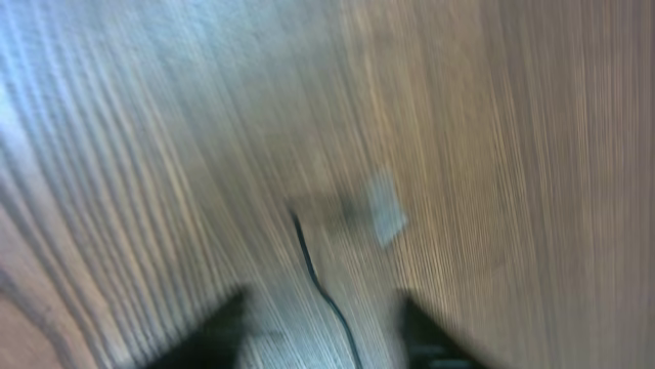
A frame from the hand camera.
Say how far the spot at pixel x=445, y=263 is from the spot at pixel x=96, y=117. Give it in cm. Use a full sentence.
The straight-line distance between the spot at pixel x=445, y=263 and the spot at pixel x=96, y=117 is 26.2 cm.
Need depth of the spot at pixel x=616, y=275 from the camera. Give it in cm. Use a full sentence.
The spot at pixel x=616, y=275 has a depth from the camera of 34.0 cm.
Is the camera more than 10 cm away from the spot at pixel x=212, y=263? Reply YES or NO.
YES
